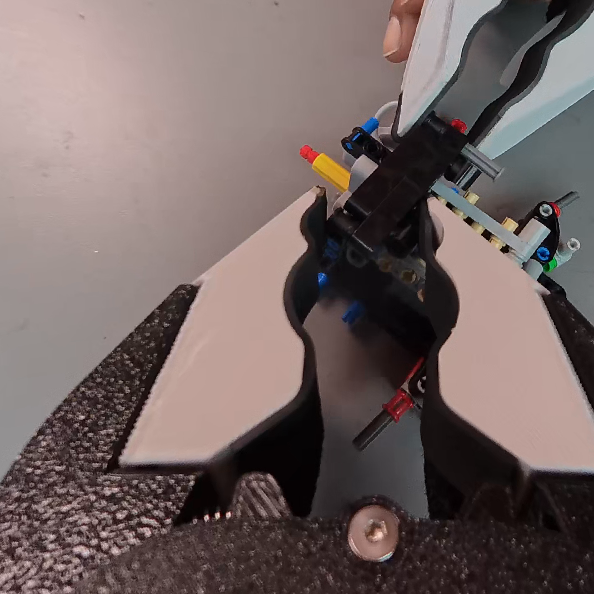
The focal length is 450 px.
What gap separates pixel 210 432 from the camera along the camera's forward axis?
0.073m

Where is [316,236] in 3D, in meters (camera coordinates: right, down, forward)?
(0.007, -0.017, 0.121)

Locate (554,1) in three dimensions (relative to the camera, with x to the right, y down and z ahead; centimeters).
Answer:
(11.2, -12.9, 16.4)

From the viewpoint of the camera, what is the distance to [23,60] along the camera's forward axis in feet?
0.615

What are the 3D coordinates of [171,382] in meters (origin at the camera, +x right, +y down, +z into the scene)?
(-0.019, 0.013, 0.082)

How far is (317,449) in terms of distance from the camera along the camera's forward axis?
0.154m

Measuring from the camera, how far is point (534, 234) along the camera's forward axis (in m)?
0.136

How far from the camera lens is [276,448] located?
0.241ft

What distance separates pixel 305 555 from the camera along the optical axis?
0.177ft

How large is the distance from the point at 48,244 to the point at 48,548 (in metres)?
0.130

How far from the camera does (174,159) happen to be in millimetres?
180

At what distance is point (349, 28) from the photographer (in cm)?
19.8

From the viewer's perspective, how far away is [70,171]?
17.7cm
